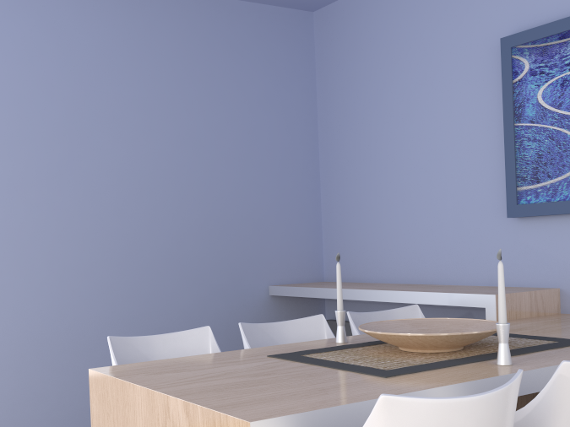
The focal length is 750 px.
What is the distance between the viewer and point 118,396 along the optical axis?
222 cm

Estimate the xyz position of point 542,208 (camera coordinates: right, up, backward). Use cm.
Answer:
(123, 2, -369)

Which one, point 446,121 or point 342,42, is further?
point 342,42

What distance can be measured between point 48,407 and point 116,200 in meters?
1.23

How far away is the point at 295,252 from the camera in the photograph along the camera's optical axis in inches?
199

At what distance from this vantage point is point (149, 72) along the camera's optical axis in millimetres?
4508

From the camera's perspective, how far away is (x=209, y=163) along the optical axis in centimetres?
471

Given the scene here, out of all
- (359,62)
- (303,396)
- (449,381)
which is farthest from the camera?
(359,62)

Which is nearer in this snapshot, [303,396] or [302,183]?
[303,396]

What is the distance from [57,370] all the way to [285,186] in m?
1.91

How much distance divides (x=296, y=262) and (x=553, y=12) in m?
2.20

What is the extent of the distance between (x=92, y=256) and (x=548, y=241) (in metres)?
2.43

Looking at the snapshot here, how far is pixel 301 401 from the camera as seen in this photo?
182cm

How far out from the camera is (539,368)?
218 centimetres

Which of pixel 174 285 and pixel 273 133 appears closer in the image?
pixel 174 285

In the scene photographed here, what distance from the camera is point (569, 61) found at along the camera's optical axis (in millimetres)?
3579

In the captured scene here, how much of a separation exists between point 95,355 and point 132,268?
1.79 ft

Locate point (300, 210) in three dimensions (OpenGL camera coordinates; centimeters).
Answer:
(10, 2, -510)

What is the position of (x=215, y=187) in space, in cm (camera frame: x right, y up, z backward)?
(-44, 16, -472)

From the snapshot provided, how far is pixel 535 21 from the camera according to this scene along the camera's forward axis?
3807mm

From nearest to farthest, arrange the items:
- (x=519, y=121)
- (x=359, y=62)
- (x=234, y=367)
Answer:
(x=234, y=367)
(x=519, y=121)
(x=359, y=62)

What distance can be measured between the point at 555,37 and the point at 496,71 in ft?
1.34

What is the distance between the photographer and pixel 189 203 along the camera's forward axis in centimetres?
461
